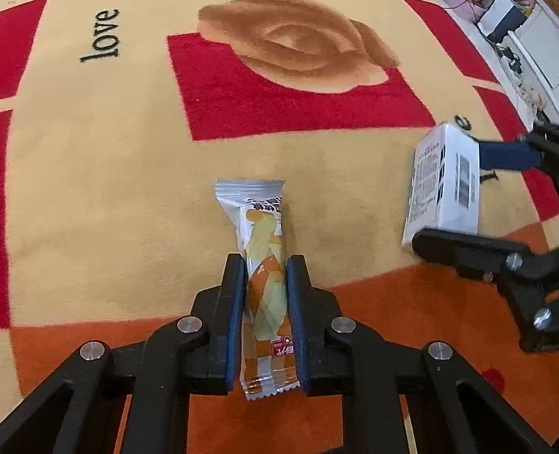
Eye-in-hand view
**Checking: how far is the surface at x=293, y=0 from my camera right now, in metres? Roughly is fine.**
0.21m

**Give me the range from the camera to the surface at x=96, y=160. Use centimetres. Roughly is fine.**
13cm

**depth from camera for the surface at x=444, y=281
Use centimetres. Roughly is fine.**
16cm

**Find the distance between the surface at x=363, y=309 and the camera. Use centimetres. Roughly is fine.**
14cm

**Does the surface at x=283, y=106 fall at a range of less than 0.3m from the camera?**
Yep

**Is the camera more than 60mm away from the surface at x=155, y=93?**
Yep

